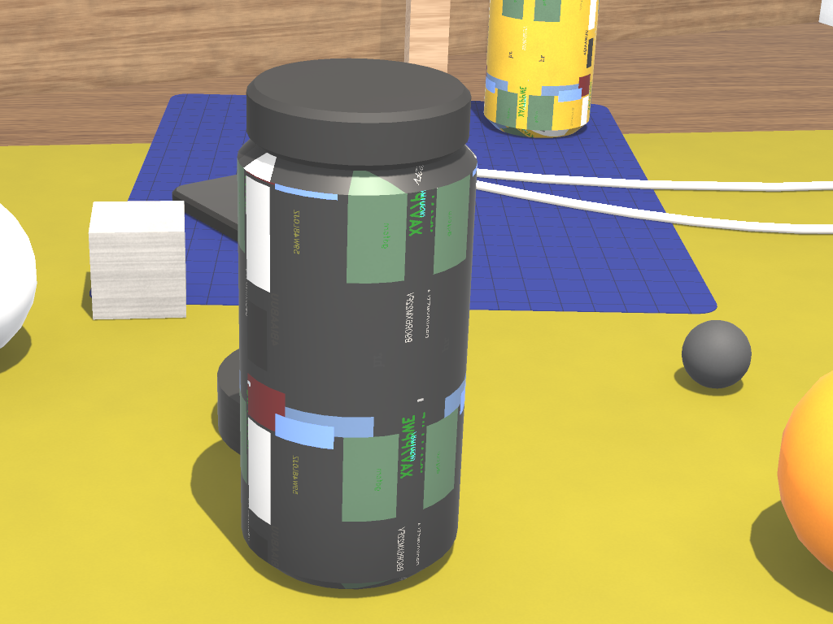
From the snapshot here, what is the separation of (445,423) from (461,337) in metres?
0.025

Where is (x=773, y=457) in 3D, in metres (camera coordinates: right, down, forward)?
(0.121, 0.049, 0.516)

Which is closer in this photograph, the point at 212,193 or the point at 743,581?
the point at 743,581

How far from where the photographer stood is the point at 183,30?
14.308ft

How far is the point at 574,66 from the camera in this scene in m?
0.833

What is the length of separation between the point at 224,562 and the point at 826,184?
1.479 ft

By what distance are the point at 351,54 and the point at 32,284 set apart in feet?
13.661

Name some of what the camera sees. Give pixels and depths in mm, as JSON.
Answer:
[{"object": "jar", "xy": [354, 317], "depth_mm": 394}, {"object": "block", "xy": [137, 259], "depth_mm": 592}]

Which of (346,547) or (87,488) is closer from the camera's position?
(346,547)

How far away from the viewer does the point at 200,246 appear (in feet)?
2.221

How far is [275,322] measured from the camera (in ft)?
1.319

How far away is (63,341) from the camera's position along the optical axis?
0.581m

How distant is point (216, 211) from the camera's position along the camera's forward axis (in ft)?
2.282

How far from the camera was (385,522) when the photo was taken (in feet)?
1.378

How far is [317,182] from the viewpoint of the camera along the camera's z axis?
0.383 metres

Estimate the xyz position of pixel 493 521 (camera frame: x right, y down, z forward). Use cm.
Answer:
(2.4, 6.5, 47.1)

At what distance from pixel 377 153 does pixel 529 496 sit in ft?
0.498

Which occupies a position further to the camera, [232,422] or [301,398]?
[232,422]
